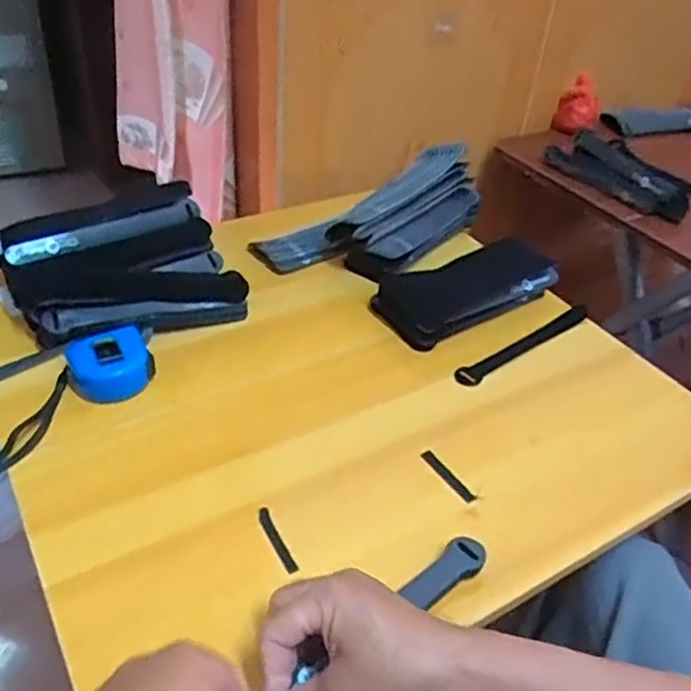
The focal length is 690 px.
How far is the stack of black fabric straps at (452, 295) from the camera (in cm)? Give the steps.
Endpoints: (388, 325), (538, 252)
Real size ≈ 18.4 cm
Size in pixels = √((538 - 388)² + (325 - 252)²) = 167 px
Depth = focal length × real size / size in pixels = 690 × 18.4 / 167 = 76.0 cm
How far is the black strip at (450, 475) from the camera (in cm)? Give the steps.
Endpoints: (423, 452), (473, 502)
Real size ≈ 5.9 cm
Size in pixels = √((473 - 423)² + (502 - 452)²) = 71 px
Depth = focal length × real size / size in pixels = 690 × 5.9 / 71 = 57.3 cm
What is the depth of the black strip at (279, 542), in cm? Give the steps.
Endpoints: (260, 508), (294, 573)
Real size ≈ 5.5 cm
Size in pixels = √((294 - 260)² + (573 - 508)²) = 73 px
Depth = focal length × real size / size in pixels = 690 × 5.5 / 73 = 52.0 cm
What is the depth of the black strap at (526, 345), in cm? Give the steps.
Endpoints: (457, 382), (587, 312)
Real size ≈ 15.3 cm
Size in pixels = √((587 - 457)² + (382 - 312)²) = 148 px
Depth = focal length × real size / size in pixels = 690 × 15.3 / 148 = 71.3 cm
